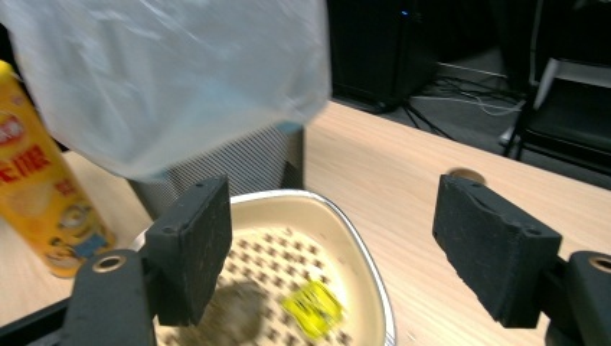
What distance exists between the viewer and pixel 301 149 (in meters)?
0.366

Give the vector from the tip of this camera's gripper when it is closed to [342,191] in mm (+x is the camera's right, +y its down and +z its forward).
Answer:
(41, 18, 309)

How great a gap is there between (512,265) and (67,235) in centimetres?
37.2

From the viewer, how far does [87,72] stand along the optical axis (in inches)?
6.75

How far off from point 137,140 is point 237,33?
0.287 ft

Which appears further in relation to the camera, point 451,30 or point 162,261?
point 451,30

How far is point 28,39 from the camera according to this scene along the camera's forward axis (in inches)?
6.50

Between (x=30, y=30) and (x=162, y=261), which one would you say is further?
(x=30, y=30)

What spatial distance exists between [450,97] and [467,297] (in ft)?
6.473

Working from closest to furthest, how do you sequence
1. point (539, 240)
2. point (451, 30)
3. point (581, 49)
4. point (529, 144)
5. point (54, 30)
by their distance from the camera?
point (539, 240) → point (54, 30) → point (581, 49) → point (529, 144) → point (451, 30)

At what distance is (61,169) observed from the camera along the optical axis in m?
0.289

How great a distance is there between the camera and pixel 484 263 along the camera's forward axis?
0.244 ft

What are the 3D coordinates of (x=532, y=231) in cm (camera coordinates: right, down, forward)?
(4.7, 1.2, 6.4)

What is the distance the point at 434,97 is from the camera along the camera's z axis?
2.017 metres

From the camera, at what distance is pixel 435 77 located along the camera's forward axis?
2223 mm

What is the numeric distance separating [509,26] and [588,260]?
2.062m

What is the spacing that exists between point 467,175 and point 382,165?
11.6 cm

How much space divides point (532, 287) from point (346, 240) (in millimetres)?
135

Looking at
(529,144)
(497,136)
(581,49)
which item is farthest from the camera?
(497,136)

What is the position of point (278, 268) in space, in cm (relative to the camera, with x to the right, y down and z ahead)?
(-1.7, 6.4, 20.9)

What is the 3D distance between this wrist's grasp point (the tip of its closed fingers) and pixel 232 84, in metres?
0.111

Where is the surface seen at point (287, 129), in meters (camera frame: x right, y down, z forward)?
(-0.014, -0.036, 0.260)

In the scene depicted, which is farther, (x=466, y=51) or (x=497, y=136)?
(x=466, y=51)

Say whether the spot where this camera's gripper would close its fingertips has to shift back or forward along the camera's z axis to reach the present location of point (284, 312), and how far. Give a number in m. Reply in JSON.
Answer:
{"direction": "forward", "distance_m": 0.070}

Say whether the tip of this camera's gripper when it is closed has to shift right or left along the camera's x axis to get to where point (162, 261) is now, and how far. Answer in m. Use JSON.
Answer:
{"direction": "left", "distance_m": 0.039}

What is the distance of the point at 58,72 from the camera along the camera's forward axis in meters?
0.172

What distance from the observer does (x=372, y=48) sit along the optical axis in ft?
5.451
